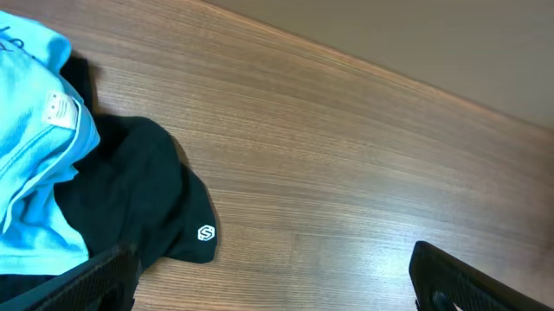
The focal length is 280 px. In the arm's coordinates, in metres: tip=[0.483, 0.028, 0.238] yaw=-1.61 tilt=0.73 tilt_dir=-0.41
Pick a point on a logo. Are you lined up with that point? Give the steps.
Logo: at (206, 231)
Going straight down, the gripper lands at: (210, 228)
Gap right in the picture ~ -0.005 m
Gap up in the picture ~ -0.004 m
Picture right, in the arm's axes = (cos(yaw), sin(yaw)) = (cos(-1.61), sin(-1.61)) = (-0.039, -0.999)
Picture up, in the arm's axes = (-sin(yaw), cos(yaw)) = (0.999, -0.039)
Move = gap right * picture right + gap up * picture up = -0.005 * (-0.039, -0.999) + (-0.004) * (0.999, -0.039) = (-0.004, 0.005) m
New position = tip + move = (0.483, 0.028) + (-0.004, 0.005) = (0.479, 0.033) m
Distance to move = sqrt((-0.004)**2 + 0.005**2) = 0.006 m
Lined up (within 0.02 m)? 0.006 < 0.02, so yes
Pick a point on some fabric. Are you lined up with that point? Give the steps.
Fabric: at (48, 135)
Going straight down, the gripper lands at: (210, 228)
Gap right in the picture ~ -0.139 m
Gap up in the picture ~ 0.075 m
Picture right, in the arm's axes = (cos(yaw), sin(yaw)) = (cos(-1.61), sin(-1.61)) = (-0.039, -0.999)
Picture up, in the arm's axes = (-sin(yaw), cos(yaw)) = (0.999, -0.039)
Move = gap right * picture right + gap up * picture up = -0.139 * (-0.039, -0.999) + 0.075 * (0.999, -0.039) = (0.080, 0.136) m
New position = tip + move = (0.483, 0.028) + (0.080, 0.136) = (0.563, 0.164) m
Distance to move = sqrt(0.080**2 + 0.136**2) = 0.158 m
Lined up (within 0.02 m)? 0.158 >= 0.02, so no
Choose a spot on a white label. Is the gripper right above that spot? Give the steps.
White label: at (61, 115)
Going straight down, the gripper lands at: (210, 228)
Gap right in the picture ~ -0.131 m
Gap up in the picture ~ 0.090 m
Picture right, in the arm's axes = (cos(yaw), sin(yaw)) = (cos(-1.61), sin(-1.61)) = (-0.039, -0.999)
Picture up, in the arm's axes = (-sin(yaw), cos(yaw)) = (0.999, -0.039)
Move = gap right * picture right + gap up * picture up = -0.131 * (-0.039, -0.999) + 0.090 * (0.999, -0.039) = (0.095, 0.127) m
New position = tip + move = (0.483, 0.028) + (0.095, 0.127) = (0.578, 0.155) m
Distance to move = sqrt(0.095**2 + 0.127**2) = 0.159 m
Lined up (within 0.02 m)? 0.159 >= 0.02, so no
